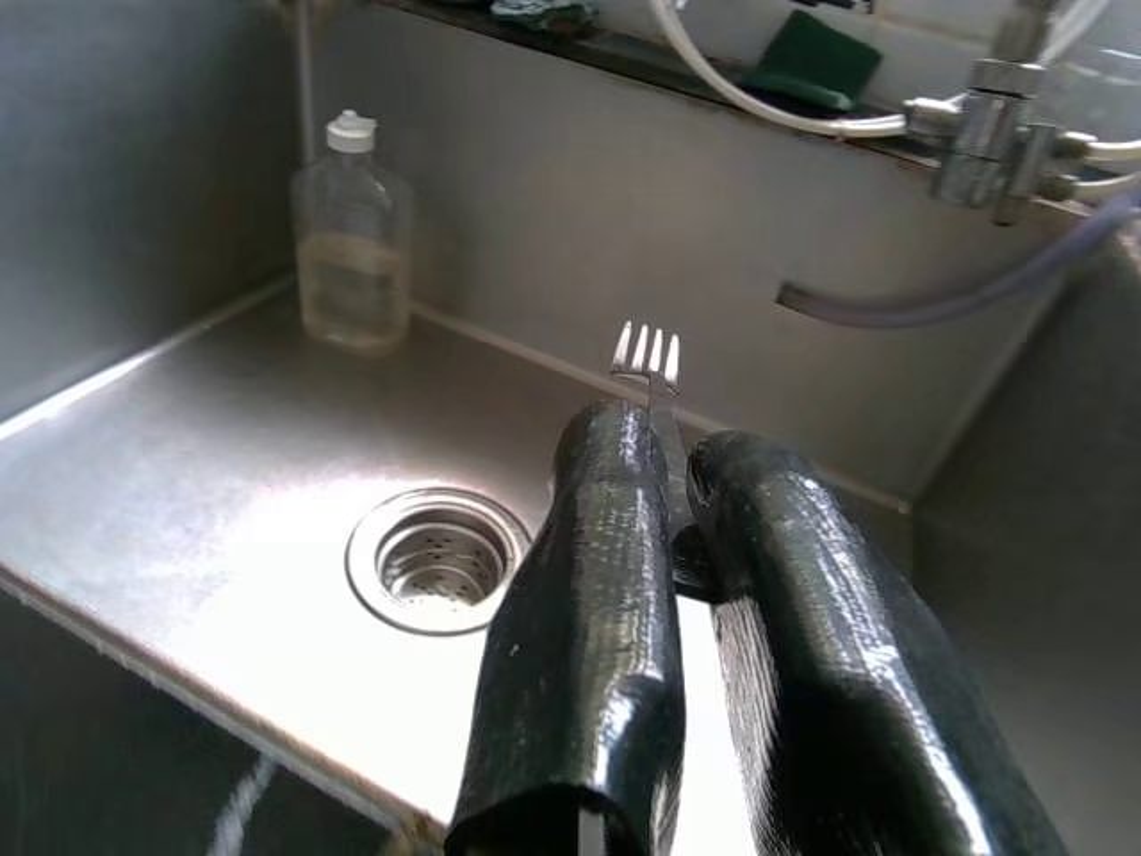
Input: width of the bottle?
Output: ~8.0 cm
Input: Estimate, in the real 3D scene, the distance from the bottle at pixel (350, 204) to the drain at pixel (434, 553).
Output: ~23.9 cm
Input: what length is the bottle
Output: ~16.8 cm
